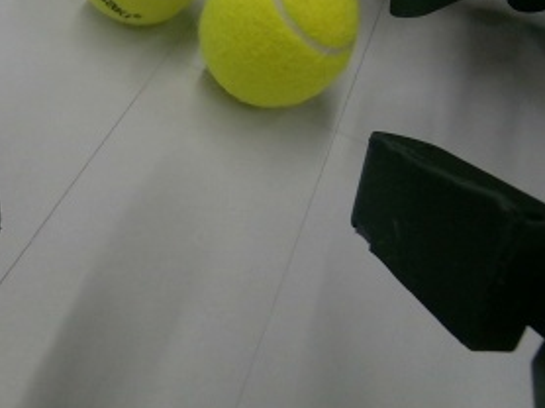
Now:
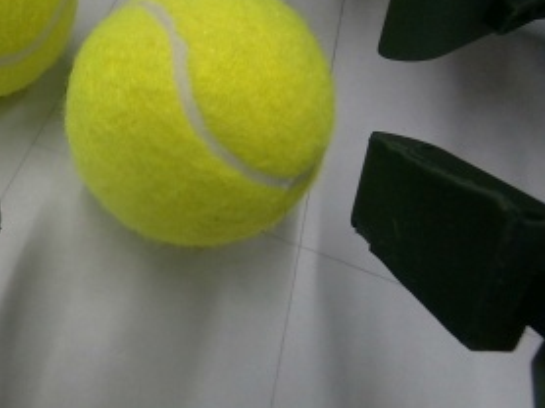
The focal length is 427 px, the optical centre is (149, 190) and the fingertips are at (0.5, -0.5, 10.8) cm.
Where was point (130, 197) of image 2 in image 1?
[239, 54]
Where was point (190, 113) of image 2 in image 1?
[276, 3]
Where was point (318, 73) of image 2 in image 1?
out of view
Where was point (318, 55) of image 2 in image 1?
out of view
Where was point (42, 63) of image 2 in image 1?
[181, 4]
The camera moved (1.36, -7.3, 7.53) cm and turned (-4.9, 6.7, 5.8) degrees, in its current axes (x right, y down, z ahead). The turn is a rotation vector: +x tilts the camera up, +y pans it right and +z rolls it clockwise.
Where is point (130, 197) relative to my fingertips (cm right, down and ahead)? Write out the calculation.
Same point in image 1: (239, 54)
Lens distortion: small
Without the rotation = (239, 54) rotated by (4.9, -6.7, -5.8) degrees = (174, 9)
Disparity in y = 9 - 197 = -188 px
Pixels from centre = 9 - 190 = -181 px
Depth = (focal length · move down - pixels from centre · move ahead) / disparity = (427 · (-7.3) - (-181) · 7.53) / (-188) = (-3117.1 - (-1362.93)) / (-188) = -1754.17 / (-188) = 9.3 cm
Right of the camera = (x - centre x) · depth / focal length = (130 - 149) · 9.3 / 427 = -0.4 cm
Down from the camera = (y - centre y) · depth / focal length = (197 - 190) · 9.3 / 427 = 0.2 cm
Offset = (right, down, depth) - fingertips = (-0.4, 0.2, 9.3) - (0.5, -0.5, 10.8) = (-0.9, 0.7, -1.5) cm
Would the fingertips close on that exact spot? yes
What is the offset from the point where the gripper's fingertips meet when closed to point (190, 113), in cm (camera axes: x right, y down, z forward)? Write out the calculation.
Same point in image 1: (276, 3)
Lens distortion: small
Without the rotation = (276, 3) rotated by (4.9, -6.7, -5.8) degrees = (206, -47)
Disparity in y = -47 - 113 = -160 px
Pixels from centre = -47 - 190 = -237 px
Depth = (focal length · move down - pixels from centre · move ahead) / disparity = (427 · (-7.3) - (-237) · 7.53) / (-160) = (-3117.1 - (-1784.61)) / (-160) = -1332.49 / (-160) = 8.3 cm
Right of the camera = (x - centre x) · depth / focal length = (190 - 149) · 8.3 / 427 = 0.8 cm
Down from the camera = (y - centre y) · depth / focal length = (113 - 190) · 8.3 / 427 = -1.5 cm
Offset = (right, down, depth) - fingertips = (0.8, -1.5, 8.3) - (0.5, -0.5, 10.8) = (0.3, -1.0, -2.5) cm
Would the fingertips close on that exact spot? maybe
